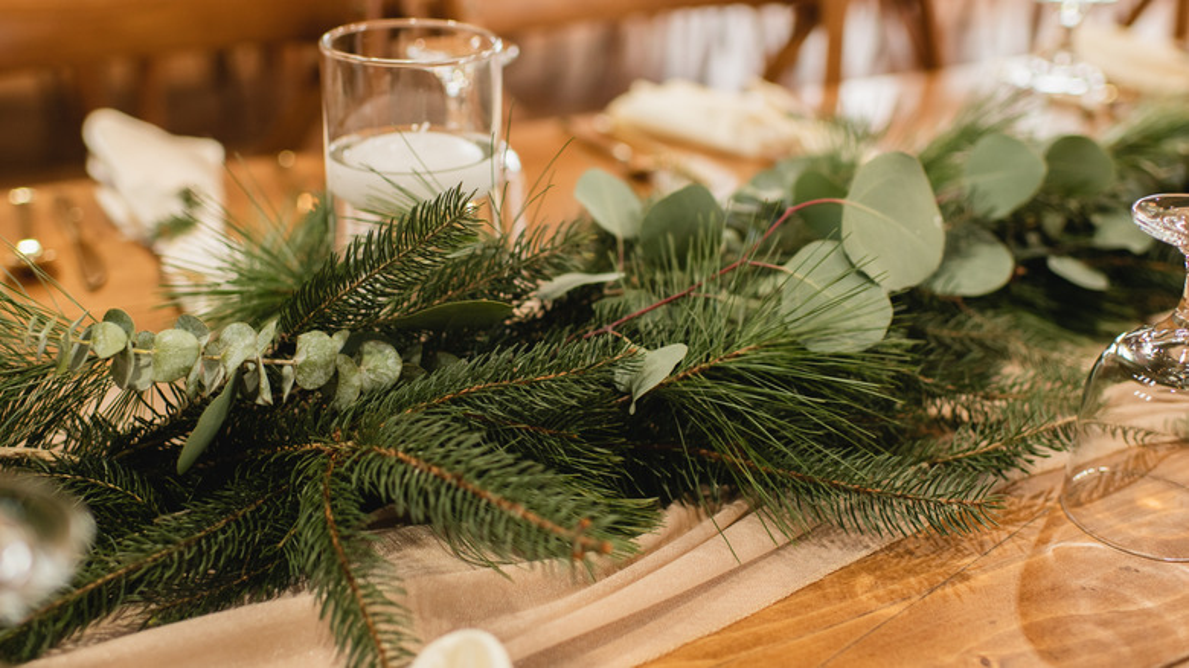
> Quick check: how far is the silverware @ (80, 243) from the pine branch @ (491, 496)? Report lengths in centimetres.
Approximately 60.1 cm.
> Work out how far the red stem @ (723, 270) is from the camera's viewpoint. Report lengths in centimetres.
Approximately 84.6 cm.
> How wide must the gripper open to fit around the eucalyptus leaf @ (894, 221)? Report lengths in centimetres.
Approximately 5.5 cm.
